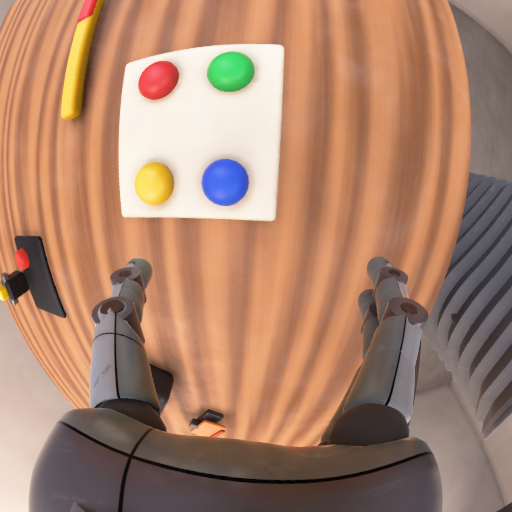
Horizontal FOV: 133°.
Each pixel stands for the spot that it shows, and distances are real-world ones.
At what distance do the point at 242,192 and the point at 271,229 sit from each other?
0.04m

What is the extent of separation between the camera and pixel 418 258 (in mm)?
177

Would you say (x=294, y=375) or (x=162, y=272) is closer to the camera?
(x=162, y=272)

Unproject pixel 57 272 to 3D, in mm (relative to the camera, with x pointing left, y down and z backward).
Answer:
(264, 22, -208)

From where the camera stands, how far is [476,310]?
19.5 centimetres

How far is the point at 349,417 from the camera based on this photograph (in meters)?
0.04

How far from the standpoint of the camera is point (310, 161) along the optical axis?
0.15m

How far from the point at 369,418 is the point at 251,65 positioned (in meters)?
0.19

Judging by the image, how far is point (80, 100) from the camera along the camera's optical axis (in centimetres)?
12.4

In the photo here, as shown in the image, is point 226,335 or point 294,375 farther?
point 294,375

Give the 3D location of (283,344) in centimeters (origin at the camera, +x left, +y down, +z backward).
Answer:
(-3.0, 9.5, -22.2)

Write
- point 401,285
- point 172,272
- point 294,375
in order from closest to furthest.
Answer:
point 401,285
point 172,272
point 294,375

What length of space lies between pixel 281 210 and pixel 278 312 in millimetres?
97

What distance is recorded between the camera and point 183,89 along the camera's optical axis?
130 millimetres

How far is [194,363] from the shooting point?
0.801ft

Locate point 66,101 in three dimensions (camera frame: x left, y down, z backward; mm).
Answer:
(179, -146, -114)

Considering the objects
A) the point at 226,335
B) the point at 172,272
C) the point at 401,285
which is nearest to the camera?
the point at 401,285

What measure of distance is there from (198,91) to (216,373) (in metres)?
0.30

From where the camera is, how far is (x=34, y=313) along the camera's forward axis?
9.89 inches

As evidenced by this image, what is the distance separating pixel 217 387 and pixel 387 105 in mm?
370

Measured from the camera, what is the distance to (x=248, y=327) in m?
0.21

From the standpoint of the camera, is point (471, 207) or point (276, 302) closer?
point (276, 302)

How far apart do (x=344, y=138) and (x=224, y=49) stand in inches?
4.69
